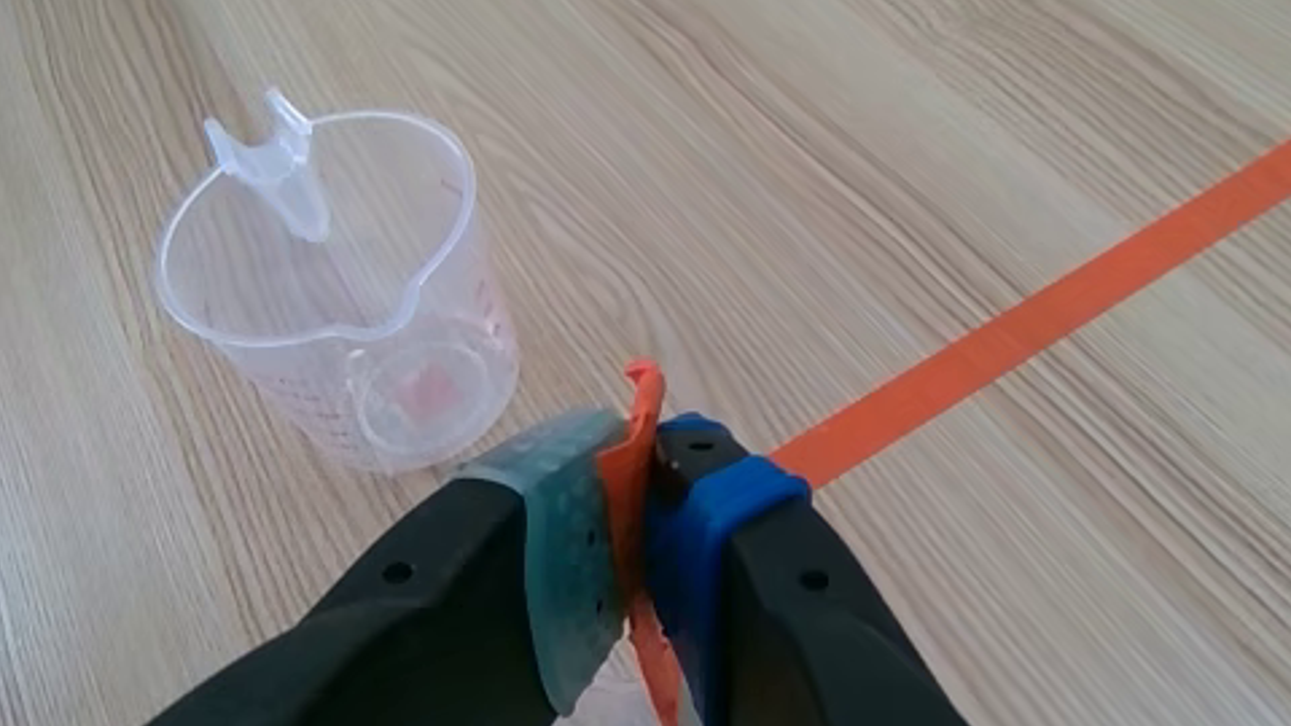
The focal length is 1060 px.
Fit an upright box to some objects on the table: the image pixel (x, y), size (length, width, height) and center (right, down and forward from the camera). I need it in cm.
- clear plastic measuring cup: [337, 262], [8.6, 8.4, 8.6], [-8.6, -1.7, 34.1] cm

